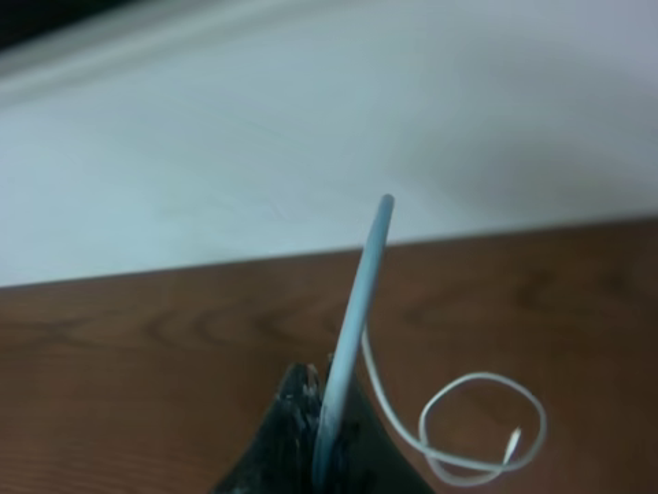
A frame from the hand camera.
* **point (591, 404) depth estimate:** 46 cm
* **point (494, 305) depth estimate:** 54 cm
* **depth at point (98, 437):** 62 cm
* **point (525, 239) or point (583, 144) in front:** point (583, 144)
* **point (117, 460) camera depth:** 59 cm
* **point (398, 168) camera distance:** 49 cm
